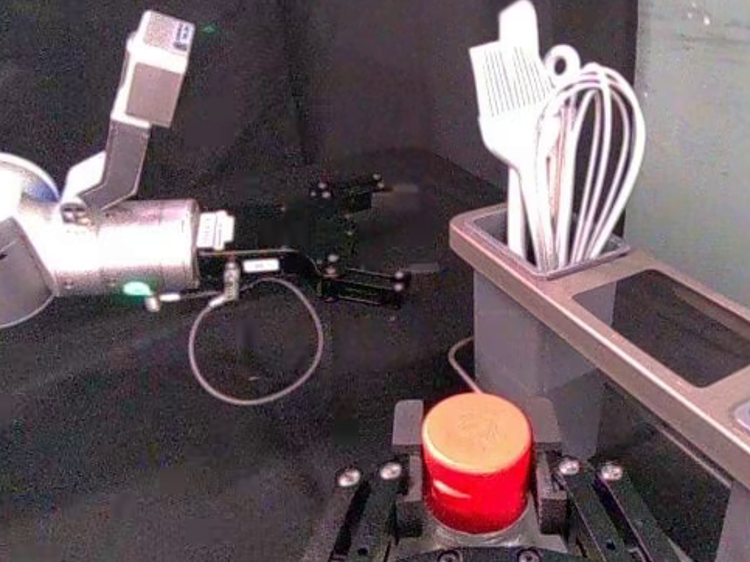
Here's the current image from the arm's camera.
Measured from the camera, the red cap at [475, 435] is 14.1 centimetres away.
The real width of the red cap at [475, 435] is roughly 2.4 centimetres.
